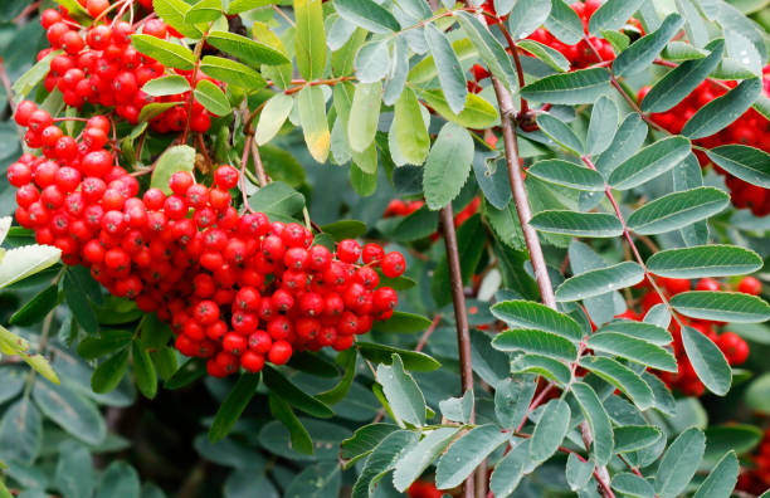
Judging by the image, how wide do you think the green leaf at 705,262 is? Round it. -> 1 centimetre or so.
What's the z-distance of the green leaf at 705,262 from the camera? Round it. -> It's roughly 41 centimetres from the lens.
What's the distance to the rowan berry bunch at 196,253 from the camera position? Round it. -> Roughly 42 centimetres from the viewpoint.
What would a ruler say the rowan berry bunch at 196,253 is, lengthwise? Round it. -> Roughly 14 centimetres at its longest.
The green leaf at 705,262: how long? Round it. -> About 4 centimetres, I think.
